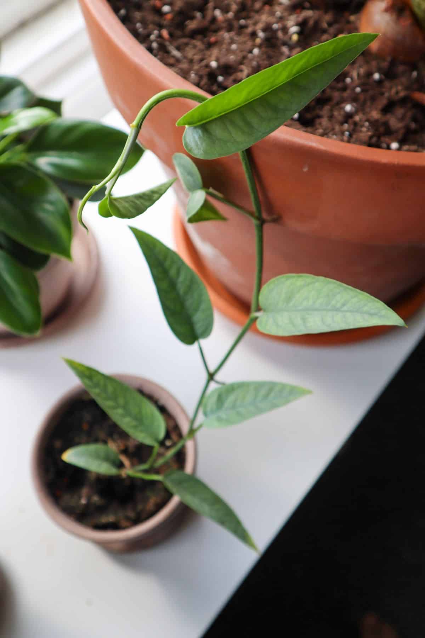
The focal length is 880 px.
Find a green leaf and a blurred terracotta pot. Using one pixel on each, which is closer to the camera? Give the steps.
Green leaf: at (267, 98), depth ≈ 34.3 cm
Blurred terracotta pot: at (136, 531), depth ≈ 52.2 cm
Comparison: 34.3 < 52.2
Closer to the camera: green leaf
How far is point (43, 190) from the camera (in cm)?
52.6
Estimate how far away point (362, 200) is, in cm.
41.7
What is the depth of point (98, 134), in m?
0.538
